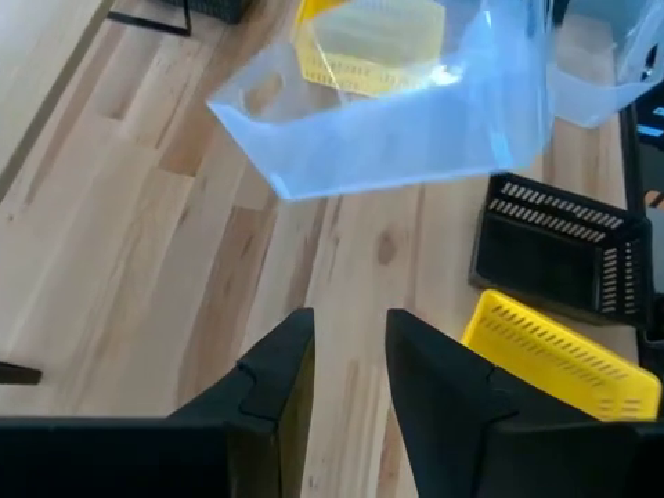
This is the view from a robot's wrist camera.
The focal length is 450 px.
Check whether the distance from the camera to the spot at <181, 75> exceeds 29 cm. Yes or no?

yes

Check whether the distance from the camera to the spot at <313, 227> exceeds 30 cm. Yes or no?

yes

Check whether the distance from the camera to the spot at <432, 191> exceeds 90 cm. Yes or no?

no

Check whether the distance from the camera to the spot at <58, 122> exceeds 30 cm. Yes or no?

yes

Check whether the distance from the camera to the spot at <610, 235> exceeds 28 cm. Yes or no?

yes

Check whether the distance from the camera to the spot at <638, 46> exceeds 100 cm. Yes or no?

no

